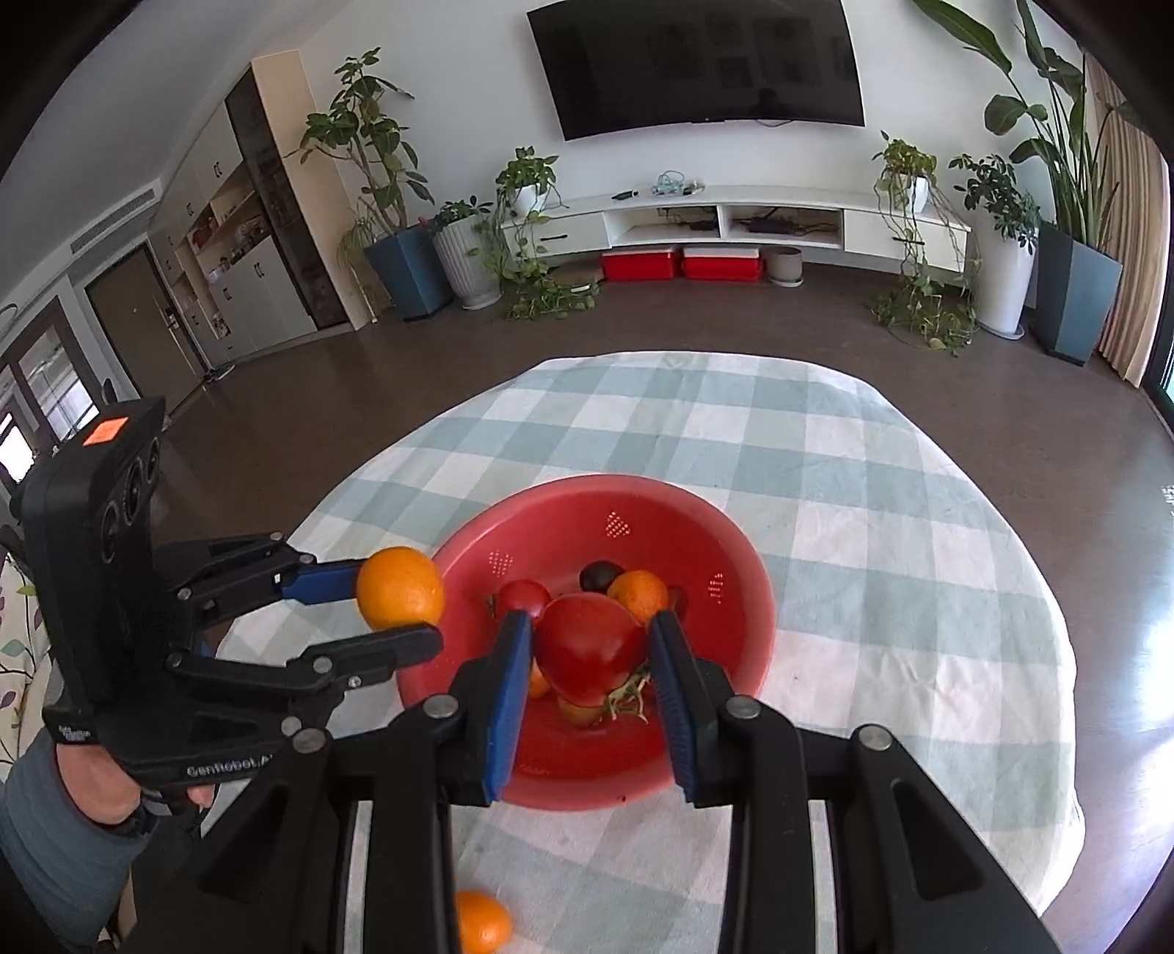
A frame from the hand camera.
Please say whether the red tomato seen at (x=588, y=643) is too wide for gripper fingers that open to 1cm.
Yes
Tell me the move, in the camera's own directions (left/right, up/down, forward/back), that brings the red tomato seen at (x=588, y=643) to where the red bowl seen at (x=544, y=531) is. In centimetres, please.
Left by 2.9cm, up by 2.0cm, forward by 17.7cm
